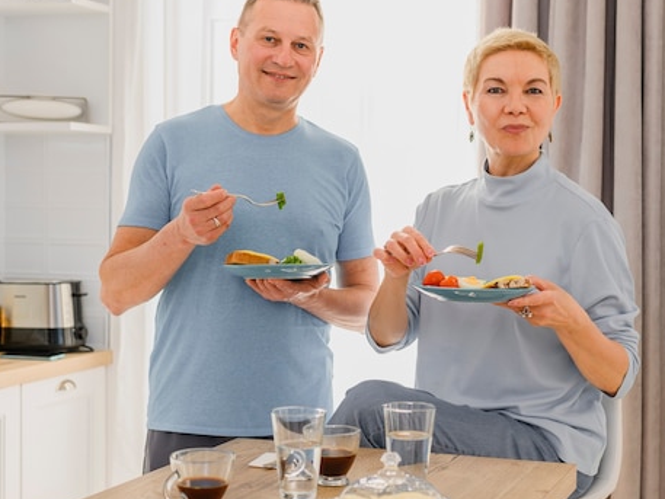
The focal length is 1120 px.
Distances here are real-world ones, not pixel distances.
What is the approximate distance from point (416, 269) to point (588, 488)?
1.84 feet

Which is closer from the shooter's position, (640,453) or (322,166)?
(322,166)

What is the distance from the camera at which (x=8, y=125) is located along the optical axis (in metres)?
3.83

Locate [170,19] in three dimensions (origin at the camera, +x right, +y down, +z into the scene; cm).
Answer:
(-56, -80, 392)

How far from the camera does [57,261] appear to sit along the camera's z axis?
13.3ft

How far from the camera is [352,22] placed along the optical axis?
3.76m

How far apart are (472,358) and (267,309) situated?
52cm

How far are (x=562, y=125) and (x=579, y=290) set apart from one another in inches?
51.6

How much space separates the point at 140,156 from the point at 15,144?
172 cm

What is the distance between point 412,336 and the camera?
92.7 inches

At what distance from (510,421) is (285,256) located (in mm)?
689

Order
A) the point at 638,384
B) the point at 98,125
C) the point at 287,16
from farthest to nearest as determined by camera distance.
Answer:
1. the point at 98,125
2. the point at 638,384
3. the point at 287,16

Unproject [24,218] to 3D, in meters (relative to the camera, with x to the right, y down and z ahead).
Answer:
(-1.12, -0.11, 4.09)

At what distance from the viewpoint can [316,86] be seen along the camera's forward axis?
3.81 meters

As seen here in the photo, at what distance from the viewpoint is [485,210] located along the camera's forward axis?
2.27 meters

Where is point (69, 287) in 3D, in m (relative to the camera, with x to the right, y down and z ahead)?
(-0.91, 0.13, 3.85)

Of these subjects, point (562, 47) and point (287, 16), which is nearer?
point (287, 16)

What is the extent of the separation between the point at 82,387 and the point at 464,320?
79.8 inches

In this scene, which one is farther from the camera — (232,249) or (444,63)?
(444,63)

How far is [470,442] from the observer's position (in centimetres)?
205

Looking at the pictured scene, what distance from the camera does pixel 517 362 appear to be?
6.98 ft

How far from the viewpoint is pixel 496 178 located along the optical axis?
7.47ft

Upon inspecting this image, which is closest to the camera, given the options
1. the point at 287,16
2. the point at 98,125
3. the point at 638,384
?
the point at 287,16
